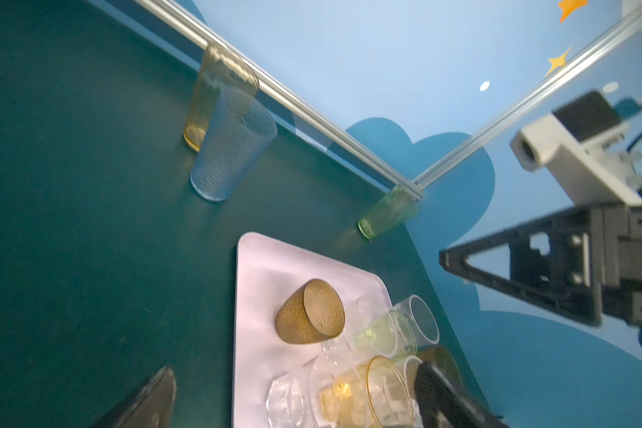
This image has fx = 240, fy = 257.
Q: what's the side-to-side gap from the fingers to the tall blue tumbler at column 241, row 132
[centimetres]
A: Left 6.1 centimetres
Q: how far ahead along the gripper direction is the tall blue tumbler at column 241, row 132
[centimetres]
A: 24.9 centimetres
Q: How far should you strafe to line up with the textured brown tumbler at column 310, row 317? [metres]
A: Right 0.021 metres
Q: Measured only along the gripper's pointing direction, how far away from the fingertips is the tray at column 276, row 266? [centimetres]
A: 26.0 centimetres
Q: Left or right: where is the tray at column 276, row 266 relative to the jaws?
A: Left
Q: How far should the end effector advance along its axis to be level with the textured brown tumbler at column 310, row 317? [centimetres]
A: 14.7 centimetres
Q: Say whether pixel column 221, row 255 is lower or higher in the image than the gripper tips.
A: Higher
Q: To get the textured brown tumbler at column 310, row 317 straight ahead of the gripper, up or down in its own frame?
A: Down
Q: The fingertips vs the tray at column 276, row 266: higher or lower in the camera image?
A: Lower
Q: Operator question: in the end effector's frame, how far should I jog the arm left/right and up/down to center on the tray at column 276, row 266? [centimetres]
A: Left 2.5 centimetres, down 12.8 centimetres
